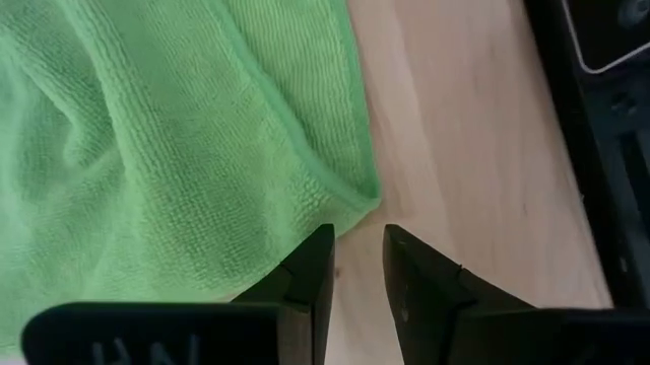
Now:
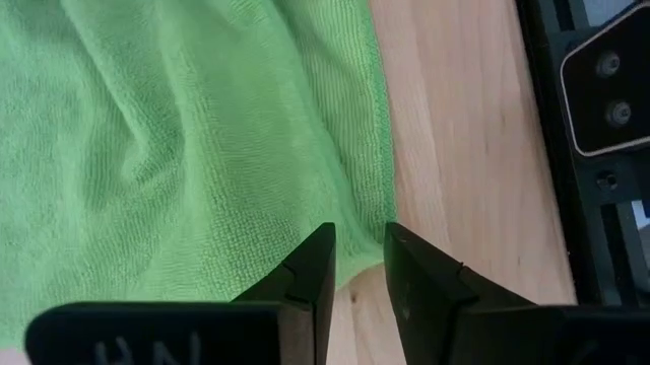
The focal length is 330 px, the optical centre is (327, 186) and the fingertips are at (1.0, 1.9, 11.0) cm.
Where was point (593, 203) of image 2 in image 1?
[608, 133]
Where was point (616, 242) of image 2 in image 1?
[640, 177]
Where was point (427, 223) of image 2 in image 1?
[413, 175]
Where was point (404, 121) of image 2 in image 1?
[376, 61]
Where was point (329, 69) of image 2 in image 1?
[284, 8]
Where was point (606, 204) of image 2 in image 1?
[625, 133]
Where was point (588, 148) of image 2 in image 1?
[597, 66]
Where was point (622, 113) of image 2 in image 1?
[638, 7]
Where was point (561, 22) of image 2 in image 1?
out of view
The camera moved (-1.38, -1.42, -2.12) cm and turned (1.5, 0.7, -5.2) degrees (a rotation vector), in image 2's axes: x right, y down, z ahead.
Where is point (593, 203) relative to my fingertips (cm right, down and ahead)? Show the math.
Match in image 1: (608, 133)
Lens distortion: small
Corrected for the turn = (608, 133) rotated by (-1.5, -0.7, 5.2) degrees = (604, 167)
Shift in y = 167 - 203 = -36 px
Pixels from centre = 167 - 186 = -19 px
Depth = (focal length * move down - pixels from centre * move ahead) / shift = (330 * (-1.42) - (-19) * (-2.12)) / (-36) = (-468.6 - 40.28) / (-36) = -508.88 / (-36) = 14.1 cm
Right of the camera = (x - centre x) * depth / focal length = (593 - 327) * 14.1 / 330 = 11.4 cm
Down from the camera = (y - centre y) * depth / focal length = (203 - 186) * 14.1 / 330 = 0.7 cm
Offset = (right, down, depth) - fingertips = (11.4, 0.7, 14.1) - (1.0, 1.9, 11.0) = (10.4, -1.2, 3.1) cm
If I closed now, would that point be between the fingertips? no
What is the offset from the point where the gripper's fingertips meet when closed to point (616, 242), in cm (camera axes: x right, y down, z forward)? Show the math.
Match in image 1: (640, 177)
Lens distortion: small
Corrected for the turn = (640, 177) rotated by (-1.5, -0.7, 5.2) degrees = (632, 214)
Shift in y = 214 - 242 = -28 px
Pixels from centre = 214 - 186 = 28 px
Depth = (focal length * move down - pixels from centre * move ahead) / shift = (330 * (-1.42) - 28 * (-2.12)) / (-28) = (-468.6 - (-59.36)) / (-28) = -409.24 / (-28) = 14.6 cm
Right of the camera ~ 13.0 cm
Down from the camera ~ 2.6 cm
Offset = (right, down, depth) - fingertips = (13.0, 2.6, 14.6) - (1.0, 1.9, 11.0) = (12.0, 0.7, 3.6) cm
If I closed now, would that point be between the fingertips? no
